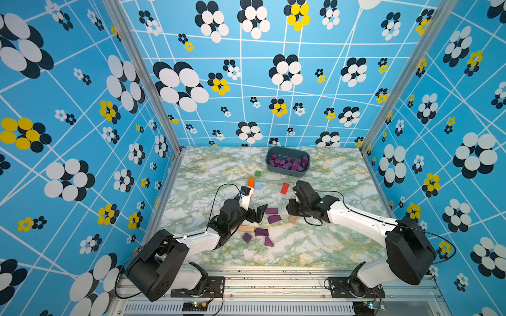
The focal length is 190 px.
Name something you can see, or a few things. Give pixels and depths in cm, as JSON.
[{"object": "purple triangle block", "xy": [268, 242], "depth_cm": 84.5}, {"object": "teal storage bin", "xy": [287, 161], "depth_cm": 112.9}, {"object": "purple cube", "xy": [247, 238], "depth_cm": 86.3}, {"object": "natural wood brick", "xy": [246, 228], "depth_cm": 89.2}]
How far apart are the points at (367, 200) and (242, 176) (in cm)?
67.4
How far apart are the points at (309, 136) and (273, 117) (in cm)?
26.9
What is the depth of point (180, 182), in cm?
107.3
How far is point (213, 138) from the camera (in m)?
1.212
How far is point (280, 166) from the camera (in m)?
1.112
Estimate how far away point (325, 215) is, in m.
0.615
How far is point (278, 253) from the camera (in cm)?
83.7
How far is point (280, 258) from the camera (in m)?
0.824
